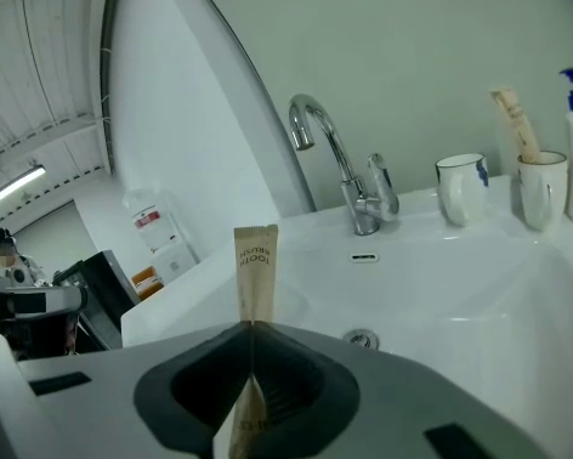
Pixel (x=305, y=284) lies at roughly 16.5 in from the camera.
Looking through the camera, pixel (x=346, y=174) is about 12.7 in away.
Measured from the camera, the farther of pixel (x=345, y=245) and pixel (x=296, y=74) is pixel (x=296, y=74).
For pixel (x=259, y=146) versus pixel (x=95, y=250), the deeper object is pixel (x=95, y=250).
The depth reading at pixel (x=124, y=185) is 93.1 in.
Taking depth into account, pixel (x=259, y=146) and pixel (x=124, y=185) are 129.1 in apart.
